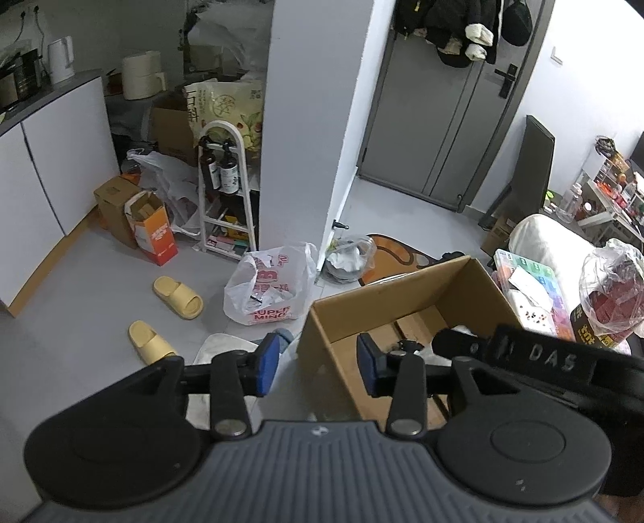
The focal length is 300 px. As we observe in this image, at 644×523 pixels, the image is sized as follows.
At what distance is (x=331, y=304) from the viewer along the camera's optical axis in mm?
247

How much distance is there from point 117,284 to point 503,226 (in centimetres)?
201.4

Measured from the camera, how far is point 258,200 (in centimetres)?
105.6

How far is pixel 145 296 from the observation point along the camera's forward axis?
3.565 ft

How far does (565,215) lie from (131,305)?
2.175m

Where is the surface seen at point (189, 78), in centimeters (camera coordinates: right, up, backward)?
(-79.2, 116.8, -144.1)

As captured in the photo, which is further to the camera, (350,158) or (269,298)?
(350,158)

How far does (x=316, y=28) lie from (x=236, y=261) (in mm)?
968

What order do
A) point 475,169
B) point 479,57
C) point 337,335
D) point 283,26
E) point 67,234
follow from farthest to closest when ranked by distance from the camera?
point 475,169
point 67,234
point 479,57
point 283,26
point 337,335

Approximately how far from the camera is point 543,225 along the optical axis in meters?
1.072

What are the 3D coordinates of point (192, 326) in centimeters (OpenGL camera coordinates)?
(-47.7, -21.7, -104.5)

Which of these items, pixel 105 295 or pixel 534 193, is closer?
pixel 105 295

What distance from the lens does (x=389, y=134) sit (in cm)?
163.7

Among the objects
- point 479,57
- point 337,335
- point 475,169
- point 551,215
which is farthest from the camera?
point 475,169

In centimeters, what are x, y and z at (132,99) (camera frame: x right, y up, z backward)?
(-99.7, 90.9, -118.1)

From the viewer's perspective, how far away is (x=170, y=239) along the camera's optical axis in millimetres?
1163

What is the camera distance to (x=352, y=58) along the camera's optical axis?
23.99 inches

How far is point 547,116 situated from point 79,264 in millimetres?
2611

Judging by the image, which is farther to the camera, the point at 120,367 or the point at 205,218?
the point at 205,218

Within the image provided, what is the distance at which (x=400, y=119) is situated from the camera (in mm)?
1539

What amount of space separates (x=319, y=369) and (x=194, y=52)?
85.03 inches

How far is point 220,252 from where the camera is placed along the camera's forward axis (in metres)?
1.247

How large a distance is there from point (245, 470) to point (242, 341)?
1.015 metres
